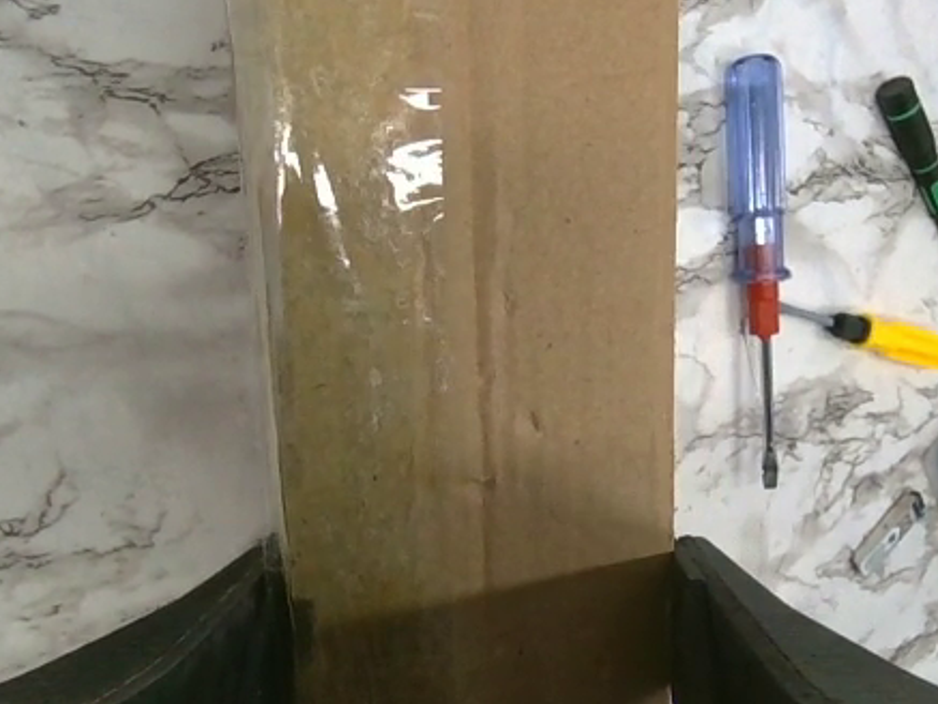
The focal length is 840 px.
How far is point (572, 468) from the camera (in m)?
0.126
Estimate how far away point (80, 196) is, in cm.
24.6
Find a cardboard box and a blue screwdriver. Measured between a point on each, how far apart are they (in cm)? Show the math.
Cardboard box: pixel (460, 84), depth ~ 11.3 cm
Blue screwdriver: pixel (754, 125), depth ~ 36.3 cm
Difference in the image plane ~ 14.0 cm
Depth difference = 36.3 - 11.3 = 25.0 cm
Total distance = sqrt(difference in the image plane**2 + depth difference**2) = sqrt(14.0**2 + 25.0**2) = 28.7 cm
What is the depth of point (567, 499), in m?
0.127
